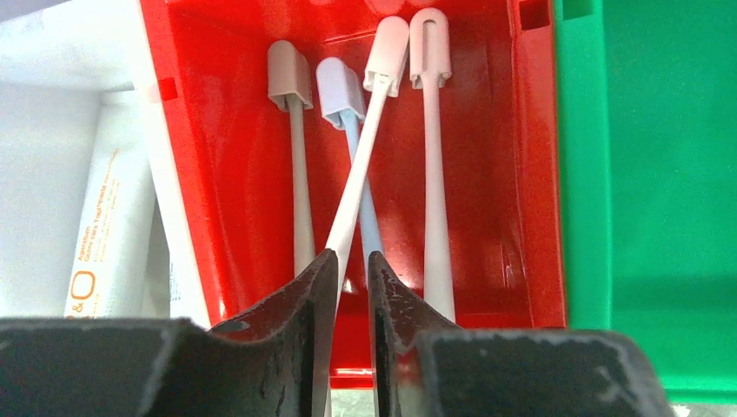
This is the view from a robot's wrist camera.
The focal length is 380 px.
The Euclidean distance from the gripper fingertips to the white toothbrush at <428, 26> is 97 millimetres.
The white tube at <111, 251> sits 131 millimetres from the gripper's fingertips.
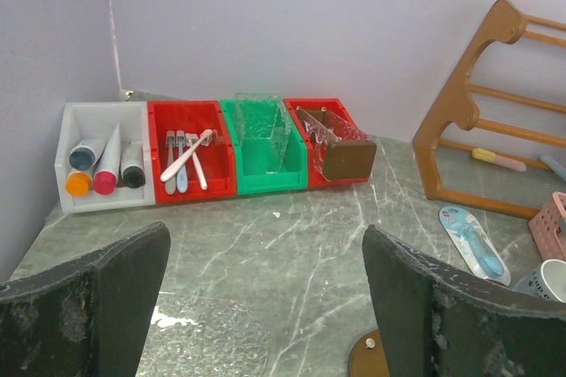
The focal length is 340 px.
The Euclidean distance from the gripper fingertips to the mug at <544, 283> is 397 millimetres.
